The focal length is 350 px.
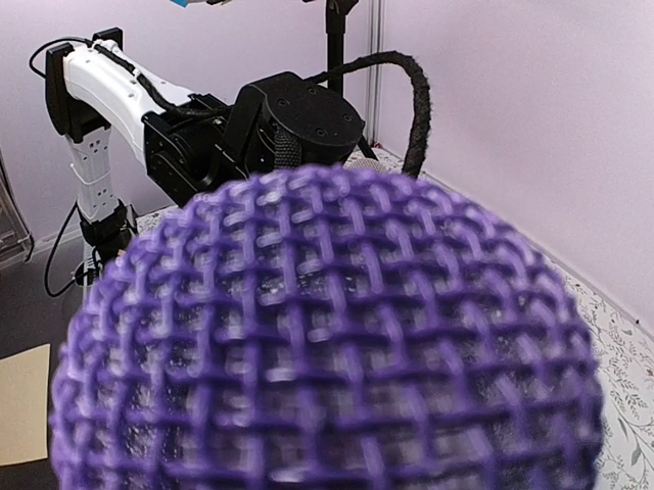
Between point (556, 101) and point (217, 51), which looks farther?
point (217, 51)

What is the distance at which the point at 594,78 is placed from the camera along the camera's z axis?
0.43 m

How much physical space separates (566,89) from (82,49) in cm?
73.6

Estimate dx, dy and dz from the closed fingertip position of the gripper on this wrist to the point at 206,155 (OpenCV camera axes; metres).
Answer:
(-0.085, -0.112, 0.131)

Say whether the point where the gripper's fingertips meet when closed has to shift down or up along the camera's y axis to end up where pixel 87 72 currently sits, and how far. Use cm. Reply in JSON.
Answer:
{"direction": "up", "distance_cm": 21.8}

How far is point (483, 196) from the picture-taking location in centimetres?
76.6

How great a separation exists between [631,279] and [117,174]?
3.716ft

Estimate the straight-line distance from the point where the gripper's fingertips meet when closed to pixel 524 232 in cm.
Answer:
74.4

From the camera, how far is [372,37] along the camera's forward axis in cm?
85.8

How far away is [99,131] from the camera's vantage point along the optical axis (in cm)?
37.2

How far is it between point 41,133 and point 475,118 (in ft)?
3.20

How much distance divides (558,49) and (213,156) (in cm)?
63.0

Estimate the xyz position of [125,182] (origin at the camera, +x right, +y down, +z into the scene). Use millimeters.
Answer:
(-497, -148, 744)

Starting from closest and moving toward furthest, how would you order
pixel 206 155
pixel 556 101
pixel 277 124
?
pixel 277 124 < pixel 206 155 < pixel 556 101

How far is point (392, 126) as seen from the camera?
96.7 centimetres

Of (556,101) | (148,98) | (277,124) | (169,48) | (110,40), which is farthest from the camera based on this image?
(169,48)

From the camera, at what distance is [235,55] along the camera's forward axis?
71.8cm

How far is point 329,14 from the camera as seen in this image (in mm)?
315

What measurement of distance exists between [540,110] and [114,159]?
3.046ft

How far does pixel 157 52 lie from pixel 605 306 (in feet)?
3.45

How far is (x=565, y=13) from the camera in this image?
42.1 cm

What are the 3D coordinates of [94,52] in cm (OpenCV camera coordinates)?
(-24.4, -19.9, 26.9)

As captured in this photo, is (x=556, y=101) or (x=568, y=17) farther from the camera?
(x=556, y=101)

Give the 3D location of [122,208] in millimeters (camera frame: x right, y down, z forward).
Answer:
(-363, -60, 538)

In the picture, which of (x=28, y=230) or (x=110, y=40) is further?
(x=28, y=230)

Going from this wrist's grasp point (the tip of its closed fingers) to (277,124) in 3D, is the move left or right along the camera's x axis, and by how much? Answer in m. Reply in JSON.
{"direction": "left", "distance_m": 0.026}

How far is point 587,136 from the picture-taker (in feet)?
1.61
